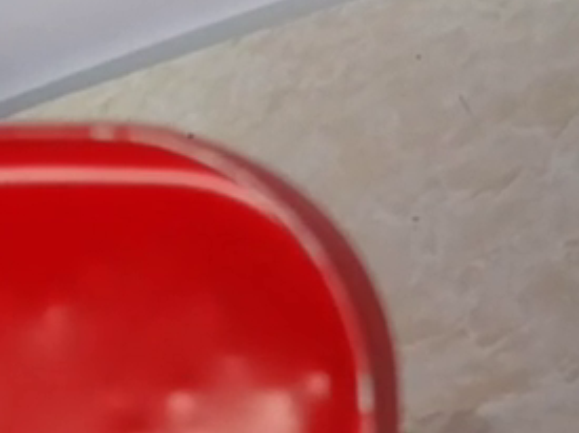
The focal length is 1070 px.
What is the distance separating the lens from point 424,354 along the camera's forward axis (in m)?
0.39

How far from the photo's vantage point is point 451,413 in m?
0.36

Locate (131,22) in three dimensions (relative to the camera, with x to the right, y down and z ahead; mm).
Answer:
(-90, -111, 613)

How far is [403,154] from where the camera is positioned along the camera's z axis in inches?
17.72

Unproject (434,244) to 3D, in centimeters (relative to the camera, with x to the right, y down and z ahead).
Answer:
(5.6, 1.1, 41.3)

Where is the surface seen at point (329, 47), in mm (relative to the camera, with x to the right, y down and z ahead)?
(19, -82, 517)

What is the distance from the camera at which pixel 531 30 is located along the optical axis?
456mm

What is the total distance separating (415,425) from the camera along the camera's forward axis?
36.8 cm

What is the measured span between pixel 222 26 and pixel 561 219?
0.839ft

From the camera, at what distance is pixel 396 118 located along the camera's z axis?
0.47 m

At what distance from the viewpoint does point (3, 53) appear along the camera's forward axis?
2.116 ft

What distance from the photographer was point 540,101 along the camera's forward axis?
1.409 ft

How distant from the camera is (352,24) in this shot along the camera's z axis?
0.52 m
